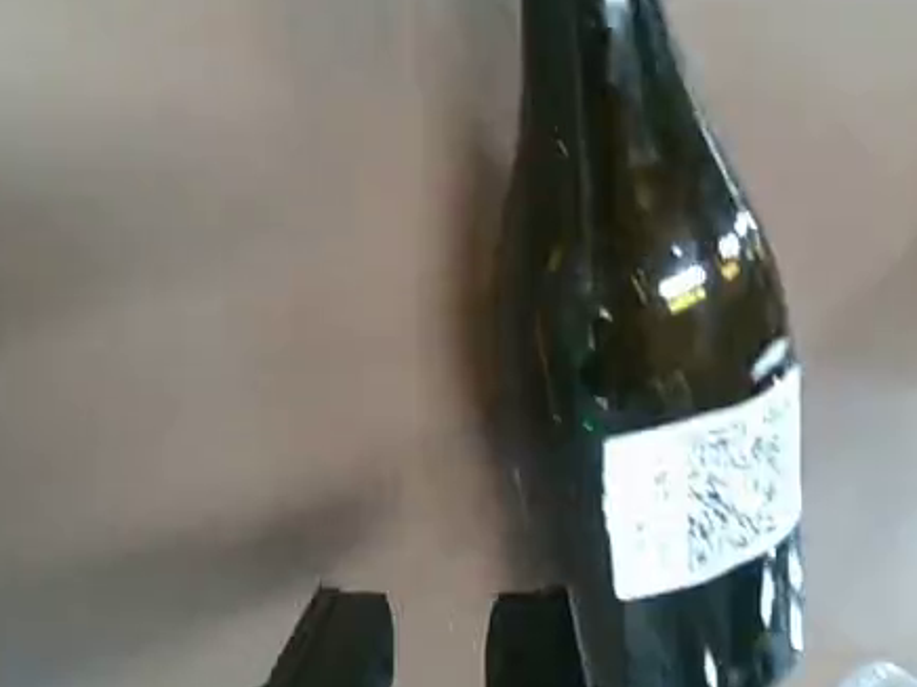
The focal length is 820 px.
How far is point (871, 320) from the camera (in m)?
0.412
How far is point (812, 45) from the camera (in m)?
0.325
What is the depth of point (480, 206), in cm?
24.5
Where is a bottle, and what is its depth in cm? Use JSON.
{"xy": [646, 322], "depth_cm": 20.3}
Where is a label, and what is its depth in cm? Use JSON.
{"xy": [703, 477], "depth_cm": 21.3}
